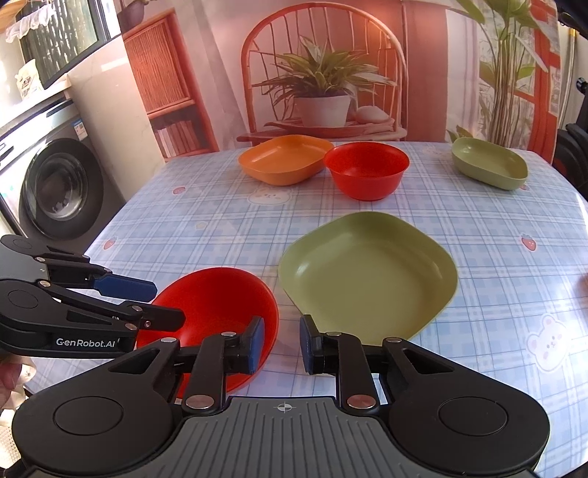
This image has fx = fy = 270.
Let me know how far beyond the surface at (379,412) the surface at (343,73) sits along the viewing direction. Measure in cm.
49.3 centimetres behind.

is the surface at (386,321) behind the surface at (189,147) depth-wise
(yes/no)
No

depth of the surface at (131,99)
Measure in cm.
Around 97.6 centimetres.

Roughly how far is the surface at (343,73) from the surface at (386,321) in the actual scene, in cm?
Roughly 59.6 centimetres in a straight line.

What's the camera's distance to the surface at (216,289), in cm?
The depth is 20.9 centimetres.

Please tell me the depth of the surface at (182,369) as seen from the camera. Measure in cm.
8.0 centimetres, roughly.

How far is the surface at (379,412) located from the surface at (189,147), in cm?
approx 87.1 centimetres

